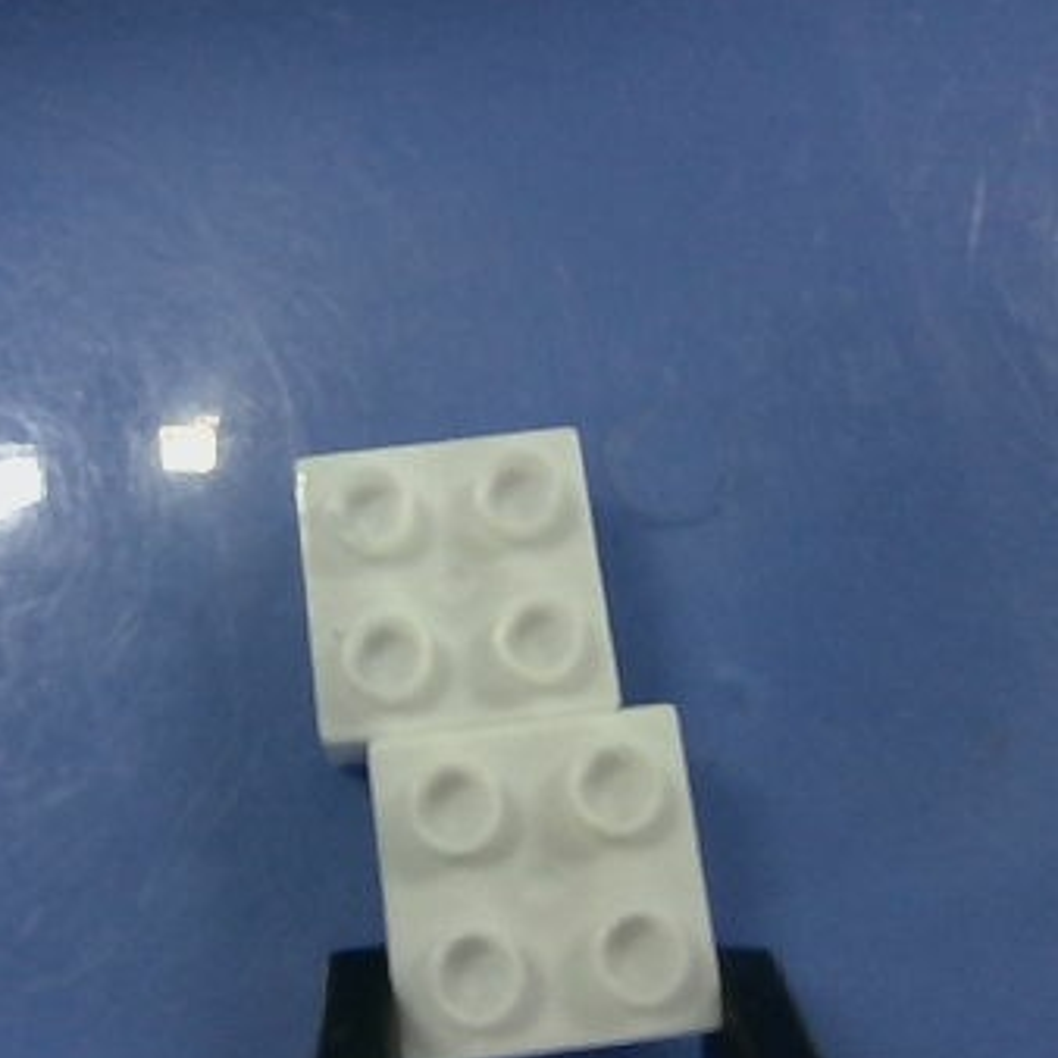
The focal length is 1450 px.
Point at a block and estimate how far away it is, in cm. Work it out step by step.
Location: (546, 906)
Edge pixels: (521, 725), (564, 1048)
Span in the image = √((564 − 521)² + (1048 − 725)²) = 326 px
Real span ≈ 3.1 cm
Depth = focal length × real span ÷ span in the image = 1450 × 3.1 ÷ 326 = 13.8 cm
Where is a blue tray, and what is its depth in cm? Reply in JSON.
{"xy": [67, 148], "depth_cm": 19.1}
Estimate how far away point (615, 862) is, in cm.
14.3
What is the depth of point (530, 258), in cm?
18.7
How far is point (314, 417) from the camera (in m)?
0.181
